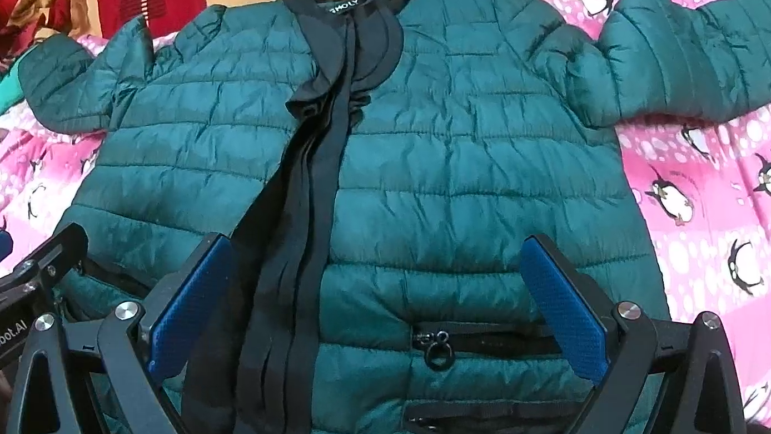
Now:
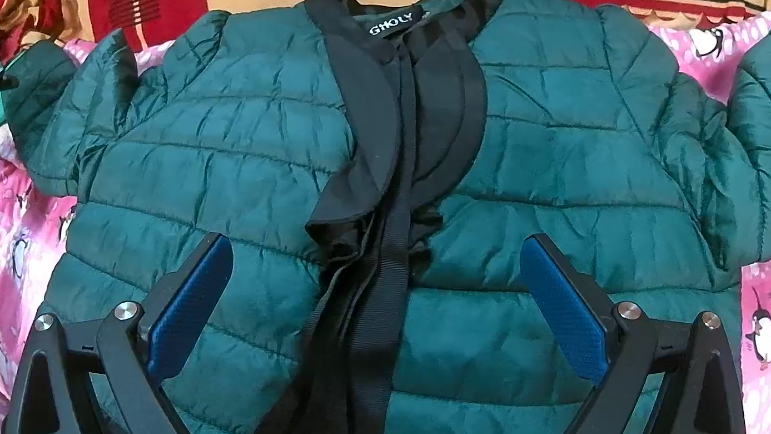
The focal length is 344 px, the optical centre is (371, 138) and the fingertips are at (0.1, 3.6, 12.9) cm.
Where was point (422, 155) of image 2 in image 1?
[358, 70]
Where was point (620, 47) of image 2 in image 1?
[506, 6]
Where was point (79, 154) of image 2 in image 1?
[114, 95]
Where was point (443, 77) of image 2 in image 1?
[375, 32]
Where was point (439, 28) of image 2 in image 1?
[375, 6]
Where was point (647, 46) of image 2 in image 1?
[530, 5]
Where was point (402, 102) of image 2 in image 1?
[347, 46]
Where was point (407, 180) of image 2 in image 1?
[347, 81]
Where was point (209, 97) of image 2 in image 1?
[216, 55]
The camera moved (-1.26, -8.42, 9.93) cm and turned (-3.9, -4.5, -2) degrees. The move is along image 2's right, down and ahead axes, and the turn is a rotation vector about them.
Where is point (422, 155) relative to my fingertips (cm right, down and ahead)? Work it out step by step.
Same point in image 1: (358, 70)
Lens distortion: small
With the camera's turn undone = (358, 70) rotated by (3.9, 4.5, 2) degrees = (388, 45)
Shift in y = 45 - 155 = -110 px
Pixels from centre = 45 - 138 = -93 px
Depth = (focal length · move down - pixels from centre · move ahead) / shift = (344 · (-8.42) - (-93) · 9.93) / (-110) = (-2896.48 - (-923.49)) / (-110) = -1972.99 / (-110) = 17.9 cm
Right of the camera = (x - centre x) · depth / focal length = (422 - 371) · 17.9 / 344 = 2.7 cm
Down from the camera = (y - centre y) · depth / focal length = (155 - 138) · 17.9 / 344 = 0.9 cm
Offset = (right, down, depth) - fingertips = (2.7, 0.9, 17.9) - (0.1, 3.6, 12.9) = (2.6, -2.7, 5.0) cm
Is that point where the fingertips would close? no
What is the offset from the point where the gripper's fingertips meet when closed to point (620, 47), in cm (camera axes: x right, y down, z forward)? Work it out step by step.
Same point in image 1: (506, 6)
Lens distortion: too large to triangulate
Depth ≈ 19.6 cm
Right of the camera ≈ 18.2 cm
Down from the camera ≈ -6.6 cm
Offset = (right, down, depth) - fingertips = (18.2, -6.6, 19.6) - (0.1, 3.6, 12.9) = (18.1, -10.2, 6.7) cm
Is that point where the fingertips would close? no
